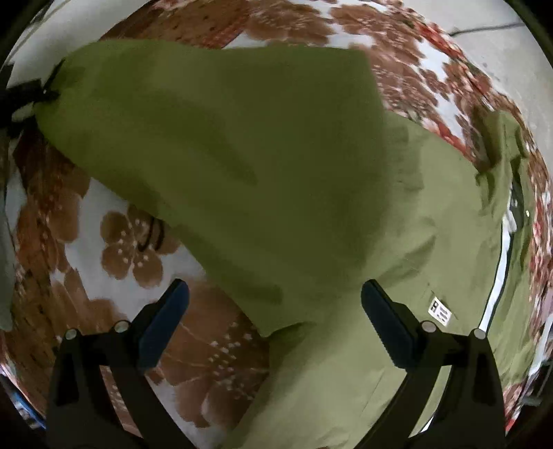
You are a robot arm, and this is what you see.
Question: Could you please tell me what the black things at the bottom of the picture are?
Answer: Gripper fingers

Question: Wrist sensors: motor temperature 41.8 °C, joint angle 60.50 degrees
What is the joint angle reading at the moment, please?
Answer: 60.50 degrees

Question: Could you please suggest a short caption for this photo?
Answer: Garment on patterned fabric

Question: Tell me the distance from the viewpoint to the large olive-green jacket located at [276, 155].
Answer: 16.5 centimeters

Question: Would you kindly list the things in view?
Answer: An olive-green garment, a floral-patterned fabric beneath it, and black gripper fingers are in view.

Question: I want to know how far the floral bedsheet located at [131, 248] is from the camera.
Answer: 15.7 centimeters

